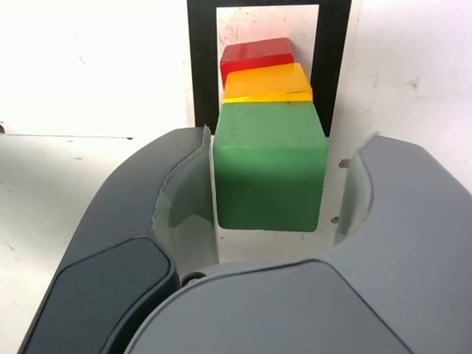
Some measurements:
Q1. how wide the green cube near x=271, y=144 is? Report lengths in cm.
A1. Approx. 3.7 centimetres

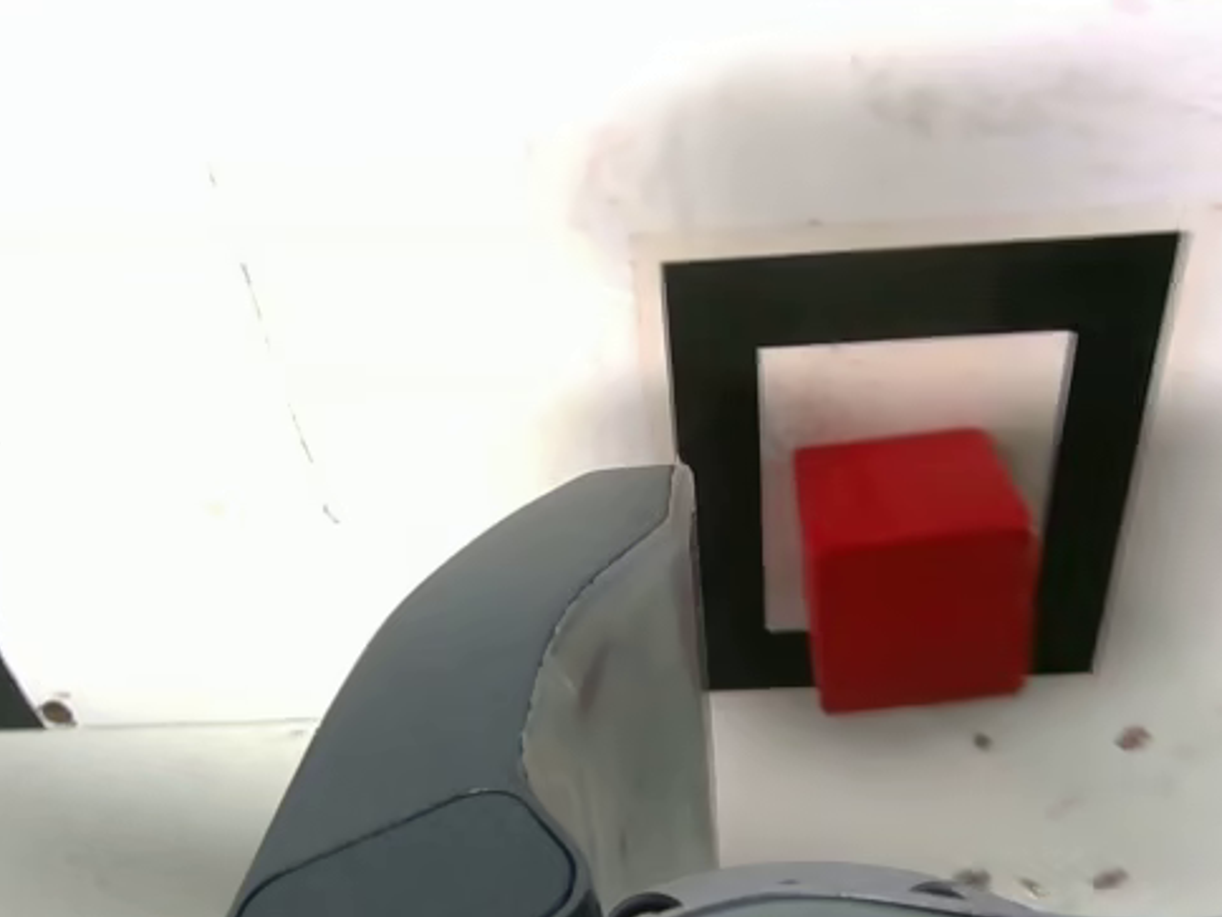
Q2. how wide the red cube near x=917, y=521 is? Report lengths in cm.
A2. Approx. 4.1 centimetres

